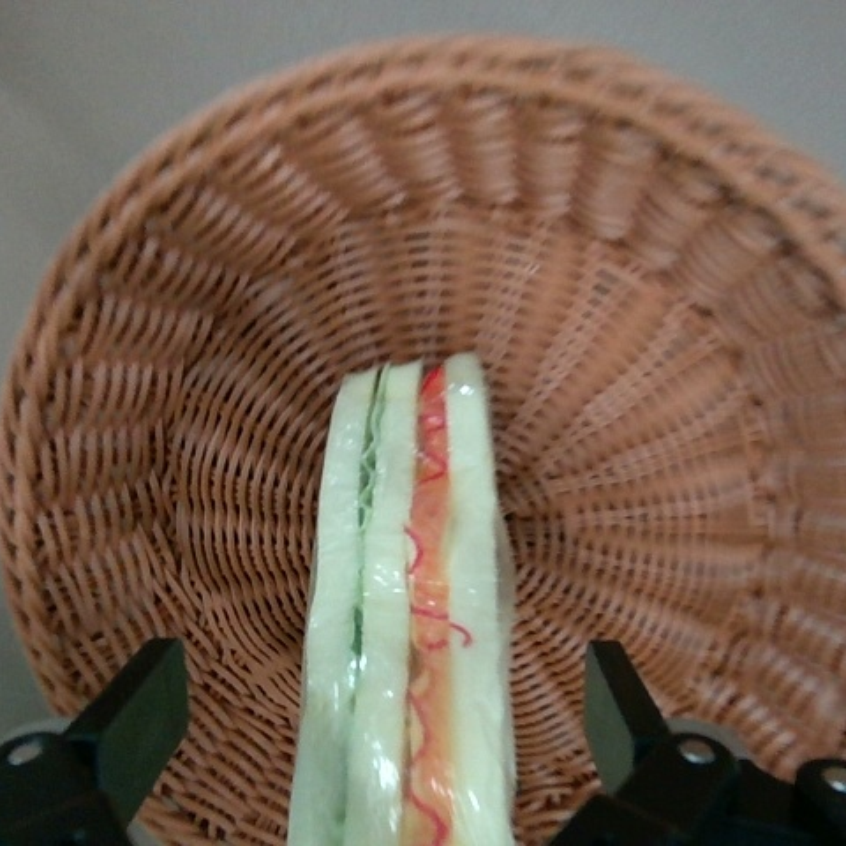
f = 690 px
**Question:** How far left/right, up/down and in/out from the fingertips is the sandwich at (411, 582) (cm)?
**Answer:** You'd move 0.4 centimetres to the right, 1.1 centimetres up and 1.6 centimetres forward.

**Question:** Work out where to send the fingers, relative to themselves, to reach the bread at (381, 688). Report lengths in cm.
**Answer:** The move is 0.3 centimetres to the left, 1.1 centimetres down and 0.2 centimetres forward.

